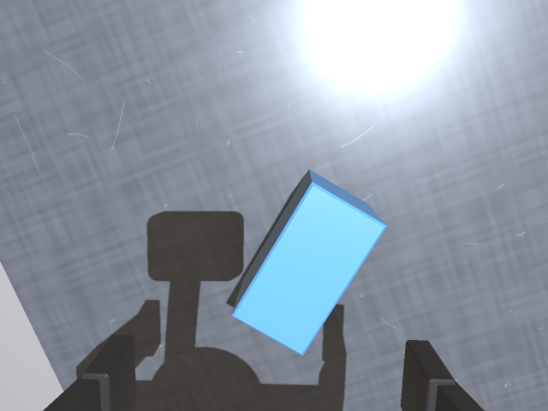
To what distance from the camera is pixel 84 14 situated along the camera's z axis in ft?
0.79

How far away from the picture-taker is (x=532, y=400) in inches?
10.47

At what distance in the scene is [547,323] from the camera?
0.26 m

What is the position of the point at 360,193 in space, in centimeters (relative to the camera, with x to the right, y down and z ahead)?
(4.6, -0.6, 25.0)

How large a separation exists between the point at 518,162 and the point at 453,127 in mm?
39

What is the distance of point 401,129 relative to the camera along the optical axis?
0.795 ft

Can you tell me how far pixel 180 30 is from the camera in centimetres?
23.9

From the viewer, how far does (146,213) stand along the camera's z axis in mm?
258

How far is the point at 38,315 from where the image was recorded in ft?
0.89

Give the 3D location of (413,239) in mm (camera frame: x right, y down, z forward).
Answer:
(76, 18, 253)

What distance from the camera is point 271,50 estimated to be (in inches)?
9.40

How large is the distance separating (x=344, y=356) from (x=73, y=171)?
7.22 inches

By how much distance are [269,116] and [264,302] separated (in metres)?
0.10

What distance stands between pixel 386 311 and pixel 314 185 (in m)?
0.10

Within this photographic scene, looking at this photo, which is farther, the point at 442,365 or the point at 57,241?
the point at 57,241

